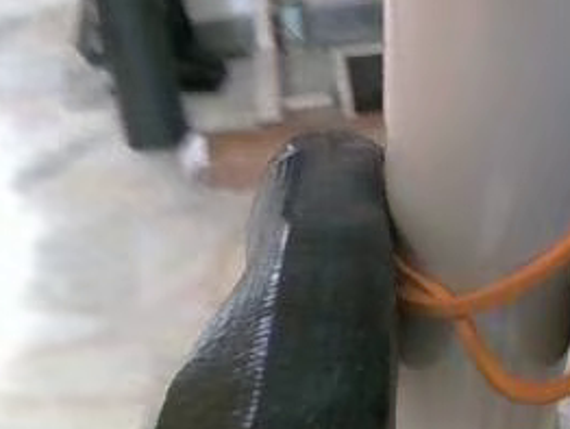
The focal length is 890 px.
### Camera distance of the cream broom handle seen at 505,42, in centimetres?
Looks like 6.2 cm.

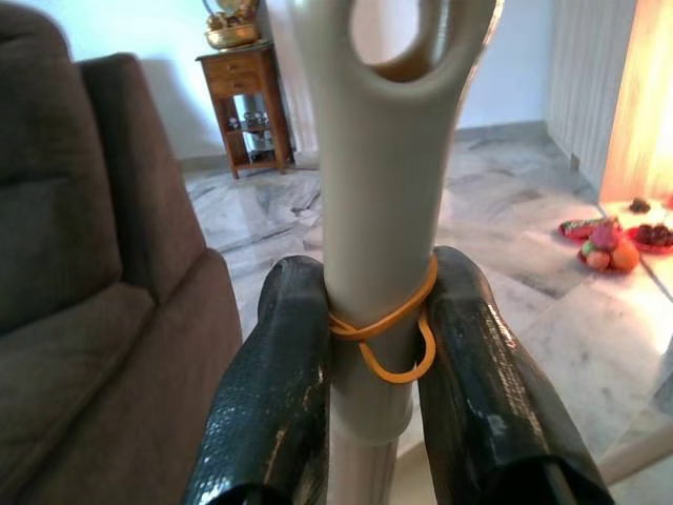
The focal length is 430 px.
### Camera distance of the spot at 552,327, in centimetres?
Looks like 110.9 cm.

